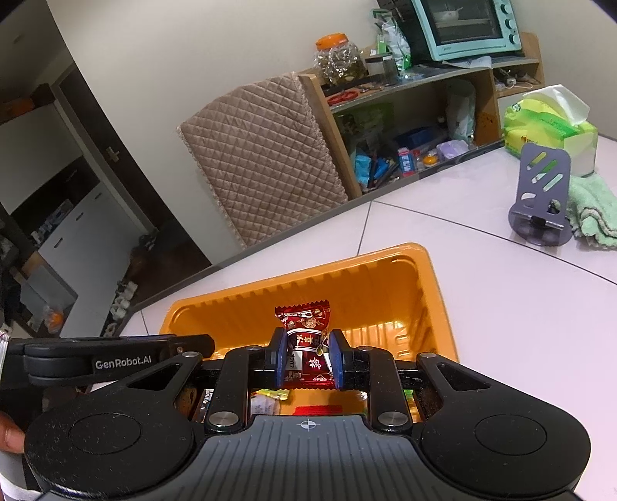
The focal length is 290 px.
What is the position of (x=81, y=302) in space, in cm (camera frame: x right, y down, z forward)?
(-173.5, 27.4, 168.0)

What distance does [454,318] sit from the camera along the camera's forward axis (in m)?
0.236

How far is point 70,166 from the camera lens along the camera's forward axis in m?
1.912

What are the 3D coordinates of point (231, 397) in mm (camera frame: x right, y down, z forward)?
(-20, 33, 65)

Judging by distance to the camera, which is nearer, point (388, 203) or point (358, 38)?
point (388, 203)

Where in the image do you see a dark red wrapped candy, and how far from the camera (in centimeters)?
[306,331], 14.4 centimeters

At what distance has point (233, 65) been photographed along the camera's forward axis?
862 mm

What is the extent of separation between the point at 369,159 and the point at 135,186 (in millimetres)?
2636

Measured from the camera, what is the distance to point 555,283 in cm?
20.4

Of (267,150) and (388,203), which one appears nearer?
(388,203)

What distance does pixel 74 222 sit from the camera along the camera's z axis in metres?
1.801

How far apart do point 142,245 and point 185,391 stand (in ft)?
9.958

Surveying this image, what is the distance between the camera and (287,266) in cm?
38.0

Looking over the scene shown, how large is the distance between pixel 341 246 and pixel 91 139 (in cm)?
313.1

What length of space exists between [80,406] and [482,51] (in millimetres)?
1183

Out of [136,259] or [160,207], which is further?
[160,207]

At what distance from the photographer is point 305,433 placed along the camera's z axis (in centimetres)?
5.3

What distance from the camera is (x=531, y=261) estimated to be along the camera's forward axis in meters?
0.233

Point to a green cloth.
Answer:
(590, 212)
